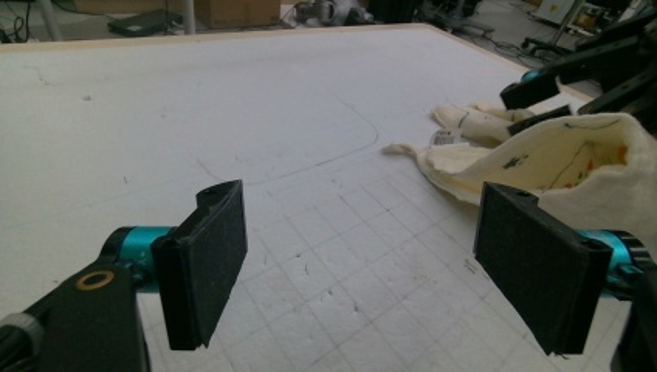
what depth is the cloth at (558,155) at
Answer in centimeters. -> 19.8 centimeters
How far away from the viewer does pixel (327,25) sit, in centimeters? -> 237.2 centimeters
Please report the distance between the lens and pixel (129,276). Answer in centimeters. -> 6.4 centimeters
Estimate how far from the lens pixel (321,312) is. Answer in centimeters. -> 15.4 centimeters
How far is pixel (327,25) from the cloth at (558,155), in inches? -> 96.4 inches
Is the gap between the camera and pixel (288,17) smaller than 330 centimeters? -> Yes
